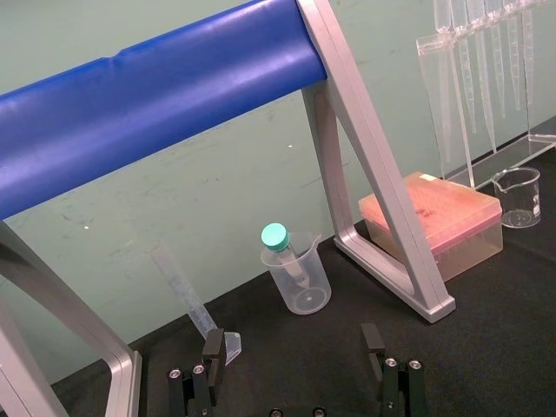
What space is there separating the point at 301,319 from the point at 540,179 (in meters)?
0.289

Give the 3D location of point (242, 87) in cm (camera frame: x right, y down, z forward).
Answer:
(-2.7, -8.6, 24.3)

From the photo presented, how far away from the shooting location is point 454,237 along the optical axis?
279 mm

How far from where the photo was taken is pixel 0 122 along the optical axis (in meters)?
0.220

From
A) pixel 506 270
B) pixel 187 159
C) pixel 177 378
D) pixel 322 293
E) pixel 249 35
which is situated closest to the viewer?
pixel 177 378

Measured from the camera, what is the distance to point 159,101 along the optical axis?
0.233 metres

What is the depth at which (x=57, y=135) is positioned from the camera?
22.6cm

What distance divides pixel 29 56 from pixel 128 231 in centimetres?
32.5

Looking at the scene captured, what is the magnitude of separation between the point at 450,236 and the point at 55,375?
0.841 metres

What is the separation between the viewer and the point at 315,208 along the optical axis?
74.9cm

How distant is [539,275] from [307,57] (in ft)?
0.811

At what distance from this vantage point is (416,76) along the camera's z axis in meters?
0.713

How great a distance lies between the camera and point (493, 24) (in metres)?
0.279

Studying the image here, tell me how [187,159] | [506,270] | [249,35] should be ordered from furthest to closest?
[187,159], [506,270], [249,35]

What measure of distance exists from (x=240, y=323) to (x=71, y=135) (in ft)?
0.817

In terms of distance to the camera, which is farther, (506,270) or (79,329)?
(79,329)

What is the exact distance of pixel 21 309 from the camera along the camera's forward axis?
65.5cm

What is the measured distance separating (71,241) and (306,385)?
56.0cm

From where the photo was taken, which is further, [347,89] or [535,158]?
[535,158]

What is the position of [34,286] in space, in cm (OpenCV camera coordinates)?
(-22.6, 7.1, 31.2)

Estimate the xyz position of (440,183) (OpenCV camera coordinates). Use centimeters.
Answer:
(15.6, -2.5, 33.7)

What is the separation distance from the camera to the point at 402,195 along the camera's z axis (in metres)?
0.254

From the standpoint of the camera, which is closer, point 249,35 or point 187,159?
point 249,35
